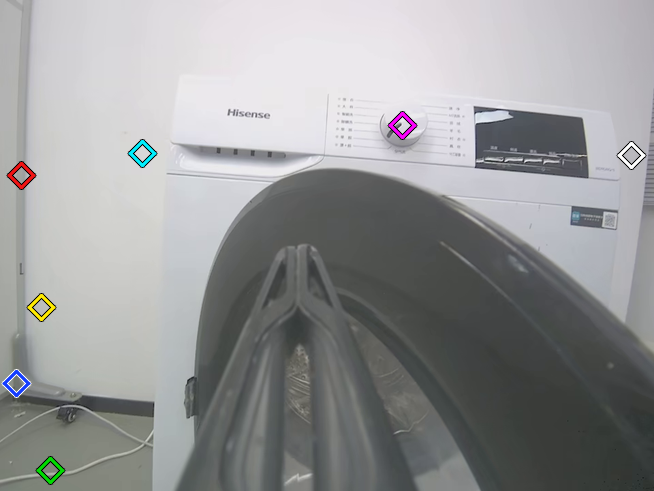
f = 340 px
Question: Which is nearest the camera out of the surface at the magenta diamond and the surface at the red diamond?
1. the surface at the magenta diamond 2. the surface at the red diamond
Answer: 1

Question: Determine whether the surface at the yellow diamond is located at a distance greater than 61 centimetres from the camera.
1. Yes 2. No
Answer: 1

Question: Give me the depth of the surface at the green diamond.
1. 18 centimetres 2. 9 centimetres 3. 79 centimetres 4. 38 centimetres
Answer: 3

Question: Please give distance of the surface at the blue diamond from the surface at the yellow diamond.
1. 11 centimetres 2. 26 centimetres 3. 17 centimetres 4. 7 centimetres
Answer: 2

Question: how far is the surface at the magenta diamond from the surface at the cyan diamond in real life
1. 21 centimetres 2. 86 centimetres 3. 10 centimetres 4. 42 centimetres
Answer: 2

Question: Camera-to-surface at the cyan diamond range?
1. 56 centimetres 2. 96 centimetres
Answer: 2

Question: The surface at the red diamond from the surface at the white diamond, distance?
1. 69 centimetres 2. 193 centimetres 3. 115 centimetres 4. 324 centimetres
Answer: 2

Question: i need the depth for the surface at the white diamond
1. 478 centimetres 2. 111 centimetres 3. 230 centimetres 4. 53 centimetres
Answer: 2

